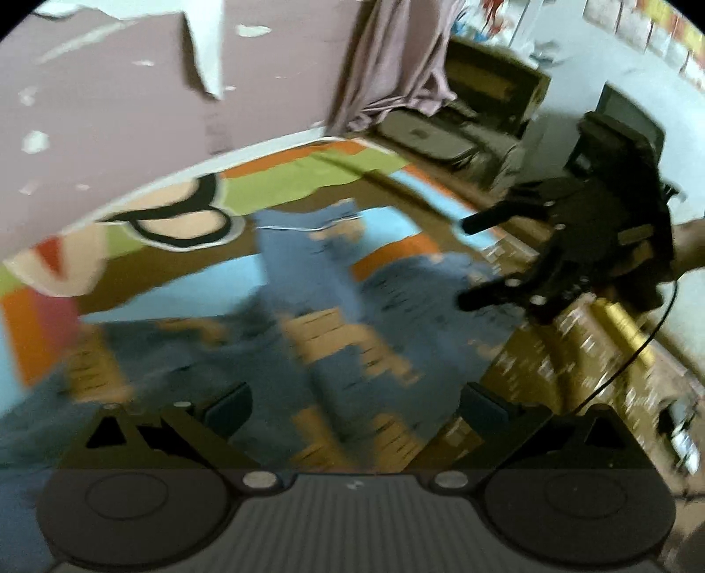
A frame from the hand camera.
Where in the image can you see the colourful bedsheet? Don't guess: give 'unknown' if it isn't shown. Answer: column 282, row 185
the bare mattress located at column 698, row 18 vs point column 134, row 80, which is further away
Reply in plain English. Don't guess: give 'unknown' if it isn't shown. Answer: unknown
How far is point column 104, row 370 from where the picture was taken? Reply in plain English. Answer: 6.9 inches or so.
